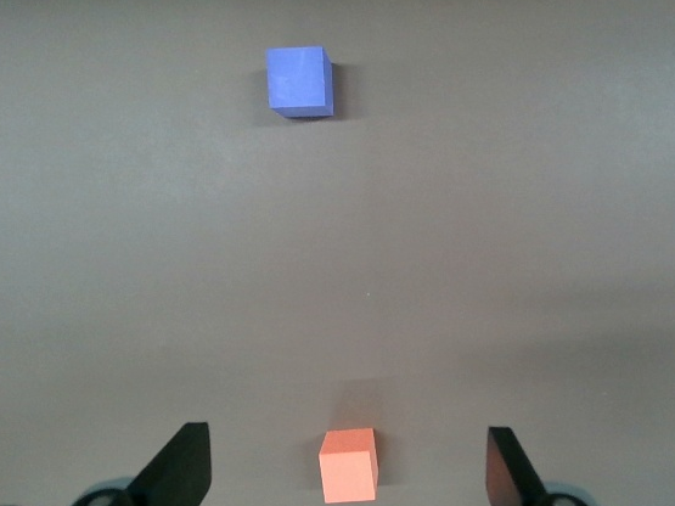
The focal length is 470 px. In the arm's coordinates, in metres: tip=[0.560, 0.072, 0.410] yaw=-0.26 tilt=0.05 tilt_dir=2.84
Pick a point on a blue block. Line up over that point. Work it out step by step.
Blue block: pixel (298, 69)
Spot straight below the gripper: (388, 273)
Error right in the picture ≈ -0.089 m
Error up in the picture ≈ 0.224 m
Picture right, in the arm's axes = (cos(yaw), sin(yaw)) = (cos(-0.26), sin(-0.26)) = (0.966, -0.257)
Picture up, in the arm's axes = (-sin(yaw), cos(yaw)) = (0.257, 0.966)
Move = error right * picture right + error up * picture up = -0.089 * (0.966, -0.257) + 0.224 * (0.257, 0.966) = (-0.028, 0.239) m
New position = tip + move = (0.560, 0.072) + (-0.028, 0.239) = (0.532, 0.311) m
Distance to move = sqrt((-0.028)^2 + 0.239^2) = 0.241 m
Lined up already (within 0.02 m)? 0.241 >= 0.02, so no
